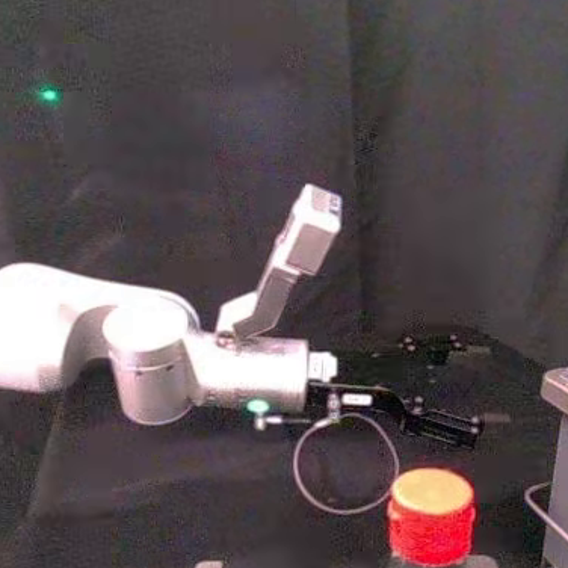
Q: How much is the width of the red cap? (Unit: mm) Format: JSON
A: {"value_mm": 29}
